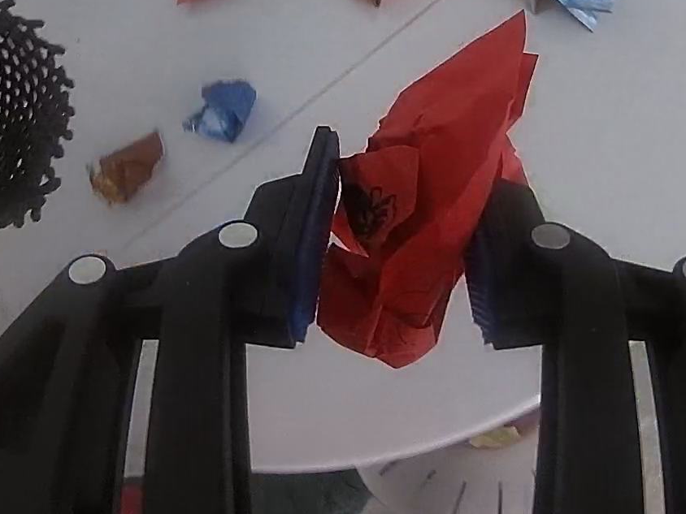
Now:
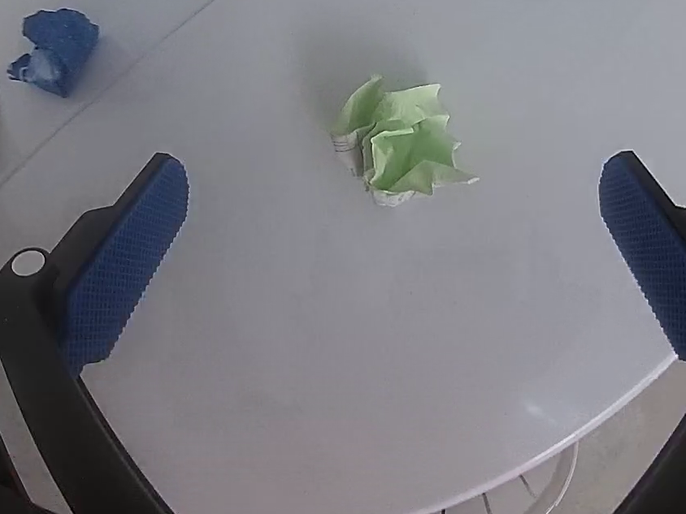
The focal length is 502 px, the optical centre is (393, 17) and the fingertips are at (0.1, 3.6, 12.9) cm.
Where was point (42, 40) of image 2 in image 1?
[217, 101]
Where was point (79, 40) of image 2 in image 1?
[248, 102]
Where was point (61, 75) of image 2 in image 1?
[229, 127]
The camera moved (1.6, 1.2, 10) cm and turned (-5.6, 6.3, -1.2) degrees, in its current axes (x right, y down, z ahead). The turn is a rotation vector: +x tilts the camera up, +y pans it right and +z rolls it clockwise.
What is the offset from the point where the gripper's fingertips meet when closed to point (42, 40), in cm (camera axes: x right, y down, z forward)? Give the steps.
Match in image 1: (217, 101)
Lens distortion: too large to triangulate
Depth ≈ 18.0 cm
Right of the camera ≈ -15.3 cm
Down from the camera ≈ 1.0 cm
Offset = (right, down, depth) − fingertips = (-15.3, 1.0, 18.0) − (0.1, 3.6, 12.9) = (-15.4, -2.6, 5.1) cm
Is that point where the fingertips would close? no
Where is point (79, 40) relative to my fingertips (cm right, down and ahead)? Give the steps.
Match in image 1: (248, 102)
Lens distortion: too large to triangulate
Depth ≈ 19.6 cm
Right of the camera ≈ -14.3 cm
Down from the camera ≈ 1.0 cm
Offset = (right, down, depth) − fingertips = (-14.3, 1.0, 19.6) − (0.1, 3.6, 12.9) = (-14.4, -2.6, 6.7) cm
Is that point where the fingertips would close? no
